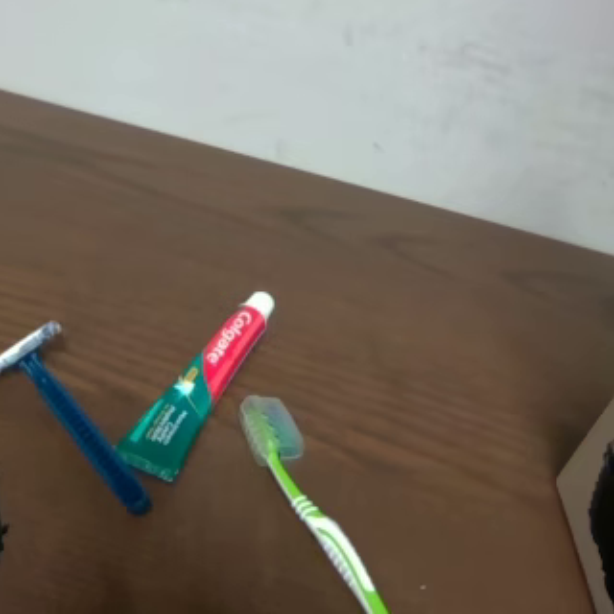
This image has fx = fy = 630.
Suppose the image is mirrored across its horizontal midline. Is the red-and-green toothpaste tube then left or right of centre?
Answer:
Left.
Would a gripper nudging the red-and-green toothpaste tube straight to the image's closest side edge push it left or right?
Answer:
Left.
